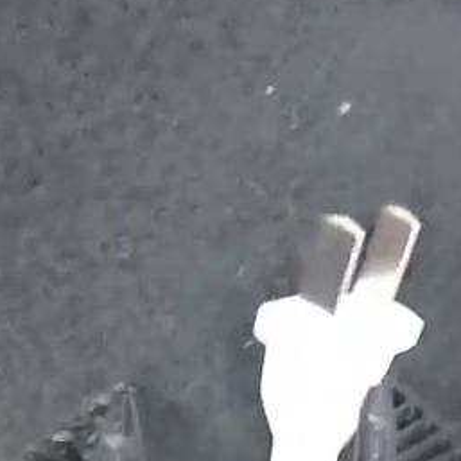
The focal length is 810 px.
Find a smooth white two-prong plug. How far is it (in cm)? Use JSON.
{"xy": [332, 336], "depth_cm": 11.4}
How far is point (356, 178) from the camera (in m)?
0.112
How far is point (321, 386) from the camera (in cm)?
11.4
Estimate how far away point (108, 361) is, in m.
0.118
